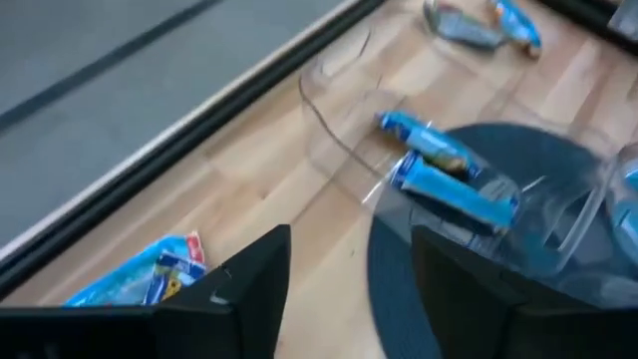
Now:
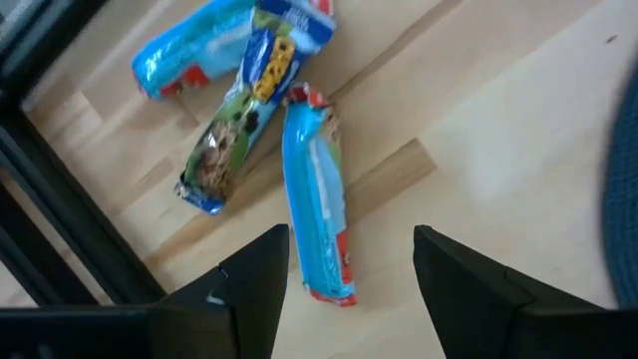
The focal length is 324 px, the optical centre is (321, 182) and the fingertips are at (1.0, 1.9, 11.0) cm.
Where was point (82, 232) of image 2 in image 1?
out of view
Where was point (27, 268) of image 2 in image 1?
out of view
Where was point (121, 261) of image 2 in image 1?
out of view
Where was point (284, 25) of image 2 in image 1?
[174, 272]
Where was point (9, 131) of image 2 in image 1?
out of view
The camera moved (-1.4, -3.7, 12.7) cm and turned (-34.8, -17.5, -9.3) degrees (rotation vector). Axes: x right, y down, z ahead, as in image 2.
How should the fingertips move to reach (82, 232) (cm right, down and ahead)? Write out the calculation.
Match in image 1: out of view, so can't triangulate
Estimated depth ≈ 21.7 cm
Right of the camera ≈ -16.3 cm
Down from the camera ≈ 3.4 cm
Offset = (right, down, depth) - fingertips = (-16.3, 3.4, 21.7) - (1.0, 1.9, 11.0) = (-17.3, 1.5, 10.7) cm
Would the fingertips close on that exact spot? no
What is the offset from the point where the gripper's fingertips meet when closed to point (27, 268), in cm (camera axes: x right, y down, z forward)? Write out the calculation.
Match in image 1: out of view, so can't triangulate
Estimated depth ≈ 22.5 cm
Right of the camera ≈ -20.7 cm
Down from the camera ≈ 6.1 cm
Offset = (right, down, depth) - fingertips = (-20.7, 6.1, 22.5) - (1.0, 1.9, 11.0) = (-21.7, 4.2, 11.5) cm
Would the fingertips close on that exact spot? no
